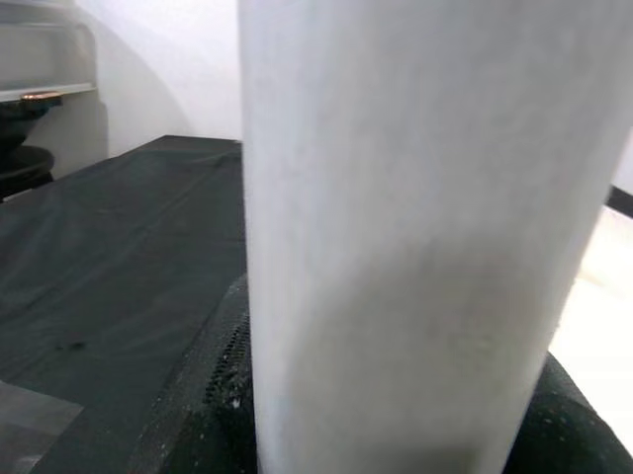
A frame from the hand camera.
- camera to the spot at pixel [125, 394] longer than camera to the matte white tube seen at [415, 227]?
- Yes.
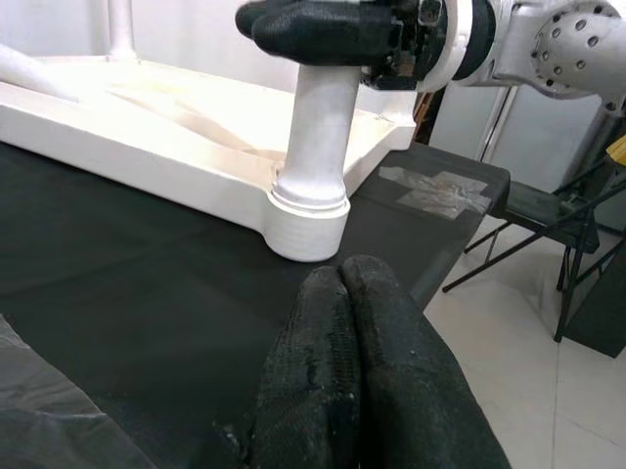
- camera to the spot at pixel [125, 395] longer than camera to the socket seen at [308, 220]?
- No.
